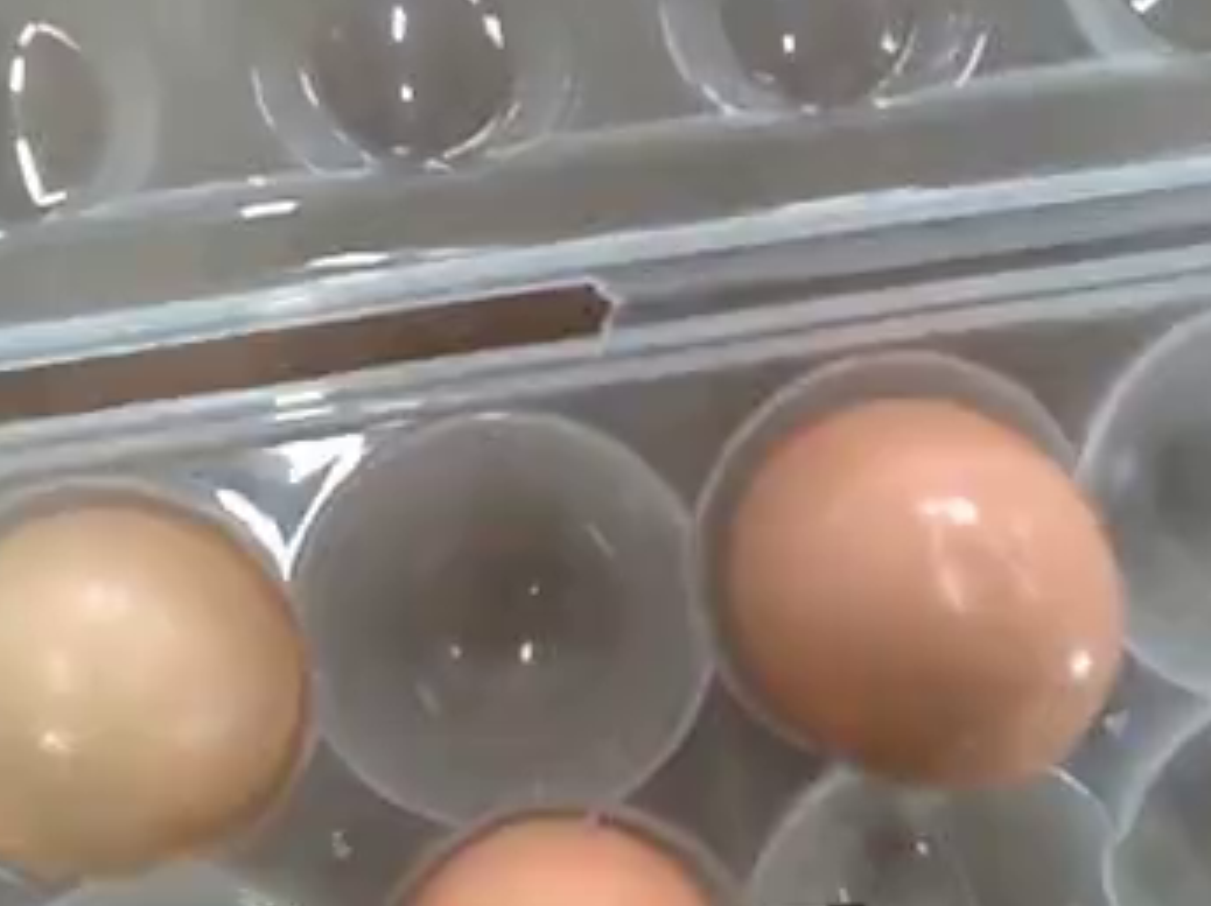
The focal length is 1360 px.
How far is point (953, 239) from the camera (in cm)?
15.0
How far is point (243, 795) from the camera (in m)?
0.15
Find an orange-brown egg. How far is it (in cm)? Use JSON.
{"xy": [106, 673], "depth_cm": 14.1}
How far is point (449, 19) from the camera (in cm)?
15.6
